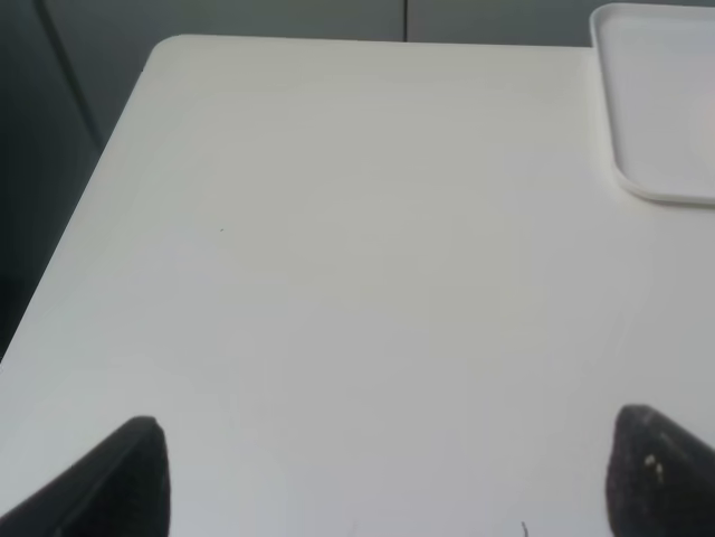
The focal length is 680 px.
Query: hey which is further back, point x=84, y=115 or point x=535, y=76
[a] point x=535, y=76
[b] point x=84, y=115
Result: b
Query: Is the camera closer to point x=680, y=124 than to point x=669, y=31?
[a] Yes
[b] No
Result: a
Query: Estimate depth: point x=509, y=234.
[a] 500 millimetres
[b] 246 millimetres
Result: a
Query: What's the camera depth reading for point x=30, y=245?
[a] 620 millimetres
[b] 1073 millimetres
[c] 358 millimetres
Result: b
Query: Camera distance of point x=34, y=50?
[a] 803 millimetres
[b] 432 millimetres
[c] 232 millimetres
[d] 125 millimetres
Result: a
